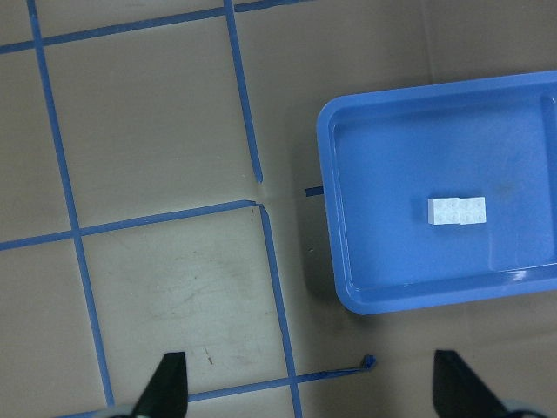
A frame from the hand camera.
Input: Need to align with the blue tray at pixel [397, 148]: what's my horizontal and vertical correction in inches? Just the number. Count right and up as positive.
Output: 5.2, 3.8
Input: Still short of the blue tray after the jaws advance 18 inches straight ahead? (yes/no)
Output: no
